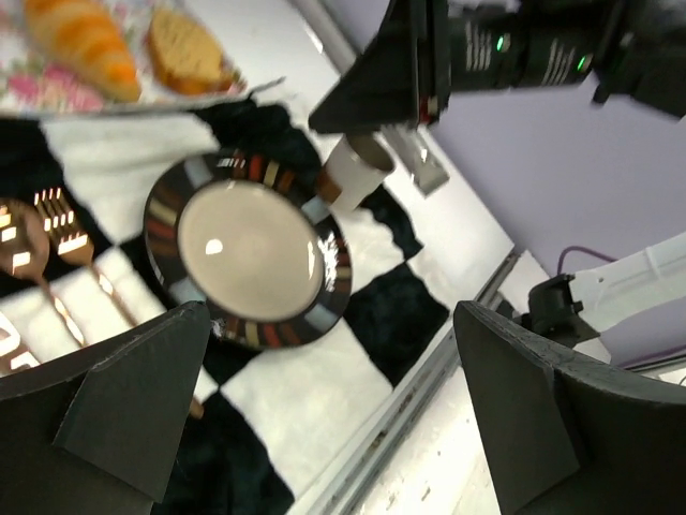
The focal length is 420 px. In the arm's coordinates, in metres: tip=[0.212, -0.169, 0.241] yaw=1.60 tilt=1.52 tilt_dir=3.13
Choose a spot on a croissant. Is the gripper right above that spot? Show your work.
Croissant: pixel (86, 38)
Where the gripper would land: (163, 436)
Error right in the picture ≈ -0.162 m
Error up in the picture ≈ 0.335 m
Picture right, in the arm's axes = (cos(yaw), sin(yaw)) = (cos(1.60), sin(1.60)) = (-0.029, 1.000)
Picture up, in the arm's axes = (-sin(yaw), cos(yaw)) = (-1.000, -0.029)
Move = error right * picture right + error up * picture up = -0.162 * (-0.029, 1.000) + 0.335 * (-1.000, -0.029) = (-0.330, -0.172) m
New position = tip + move = (0.212, -0.169) + (-0.330, -0.172) = (-0.118, -0.341) m
Distance to move = sqrt((-0.330)^2 + (-0.172)^2) = 0.372 m
Lined up (within 0.02 m)? 0.372 >= 0.02, so no
